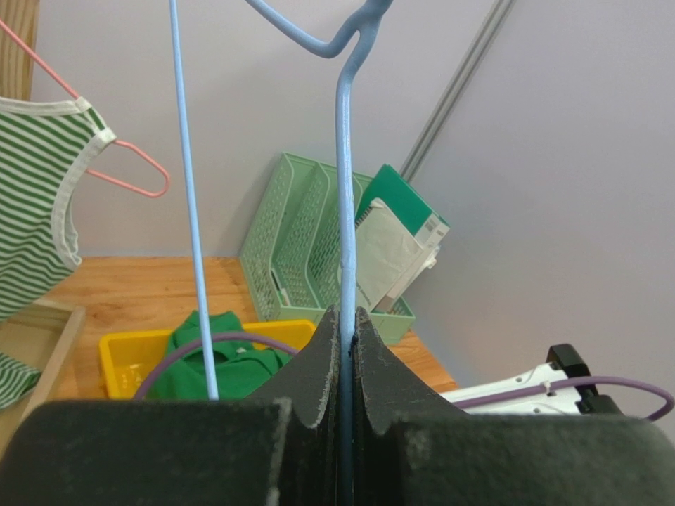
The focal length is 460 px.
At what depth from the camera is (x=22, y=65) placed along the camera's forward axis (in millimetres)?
468

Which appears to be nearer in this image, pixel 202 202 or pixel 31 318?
pixel 31 318

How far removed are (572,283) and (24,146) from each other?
0.882 m

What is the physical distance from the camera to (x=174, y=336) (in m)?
0.679

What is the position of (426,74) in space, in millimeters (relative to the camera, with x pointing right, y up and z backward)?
(199, 400, -1016)

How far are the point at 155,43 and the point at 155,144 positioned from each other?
0.546 ft

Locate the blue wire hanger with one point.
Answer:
[346, 211]

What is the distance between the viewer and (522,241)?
3.112 ft

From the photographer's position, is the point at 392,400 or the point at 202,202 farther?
the point at 202,202

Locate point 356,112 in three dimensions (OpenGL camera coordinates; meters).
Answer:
(0.042, 0.301, -0.981)

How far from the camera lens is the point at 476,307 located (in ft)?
3.353

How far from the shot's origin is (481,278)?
1018 millimetres

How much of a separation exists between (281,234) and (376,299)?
0.241 m

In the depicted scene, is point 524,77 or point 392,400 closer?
point 392,400

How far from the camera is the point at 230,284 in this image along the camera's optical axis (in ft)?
3.162

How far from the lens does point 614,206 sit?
81.9 centimetres

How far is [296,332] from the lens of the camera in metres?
0.851

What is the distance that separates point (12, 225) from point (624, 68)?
3.191 ft
